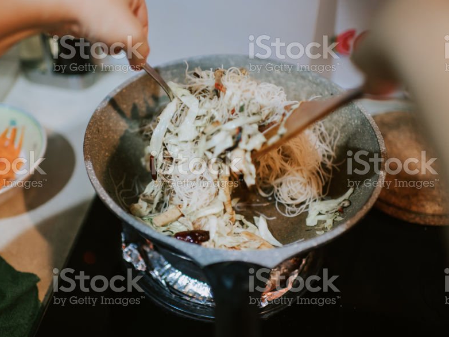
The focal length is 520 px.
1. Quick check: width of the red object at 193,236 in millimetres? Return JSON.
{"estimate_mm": 12}
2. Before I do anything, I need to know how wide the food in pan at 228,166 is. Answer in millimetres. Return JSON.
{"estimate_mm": 213}
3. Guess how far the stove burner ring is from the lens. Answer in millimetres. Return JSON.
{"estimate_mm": 506}
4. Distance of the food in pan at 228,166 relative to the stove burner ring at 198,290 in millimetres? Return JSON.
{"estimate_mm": 124}
